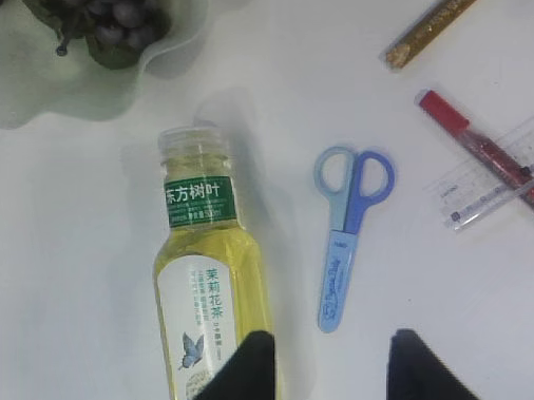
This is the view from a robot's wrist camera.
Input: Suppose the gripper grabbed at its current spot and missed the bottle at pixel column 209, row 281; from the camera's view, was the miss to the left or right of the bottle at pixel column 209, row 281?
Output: right
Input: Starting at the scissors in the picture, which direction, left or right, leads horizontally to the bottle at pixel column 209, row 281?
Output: left
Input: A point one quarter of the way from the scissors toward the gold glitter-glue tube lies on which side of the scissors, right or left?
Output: right
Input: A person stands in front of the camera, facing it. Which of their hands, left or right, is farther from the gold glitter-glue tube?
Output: right
